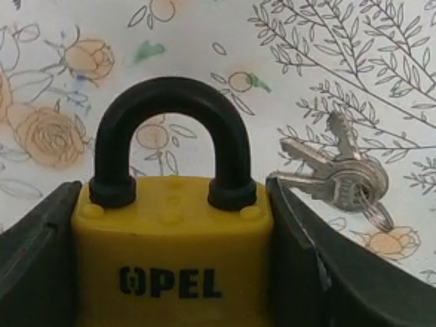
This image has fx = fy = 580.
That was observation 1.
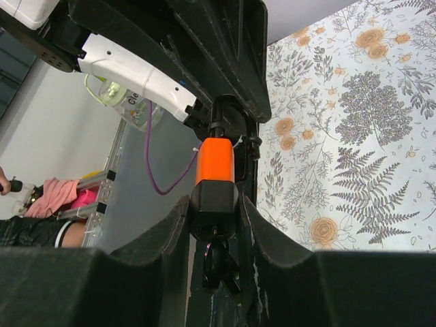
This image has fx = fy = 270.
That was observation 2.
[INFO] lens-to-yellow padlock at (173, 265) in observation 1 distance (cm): 11.9
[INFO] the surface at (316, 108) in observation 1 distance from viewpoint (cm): 21.7
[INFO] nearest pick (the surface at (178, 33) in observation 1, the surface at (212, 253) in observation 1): surface at (212, 253) in observation 1
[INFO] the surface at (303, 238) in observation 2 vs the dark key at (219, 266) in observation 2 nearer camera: dark key at (219, 266) in observation 2
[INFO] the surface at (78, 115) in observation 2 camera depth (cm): 239.3
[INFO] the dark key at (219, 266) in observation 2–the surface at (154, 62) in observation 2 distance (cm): 12.6
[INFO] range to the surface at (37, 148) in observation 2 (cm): 211.3
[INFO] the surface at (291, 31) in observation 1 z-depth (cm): 20.4
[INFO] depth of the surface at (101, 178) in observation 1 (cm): 12.5
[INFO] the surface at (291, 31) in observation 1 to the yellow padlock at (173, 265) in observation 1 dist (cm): 11.3
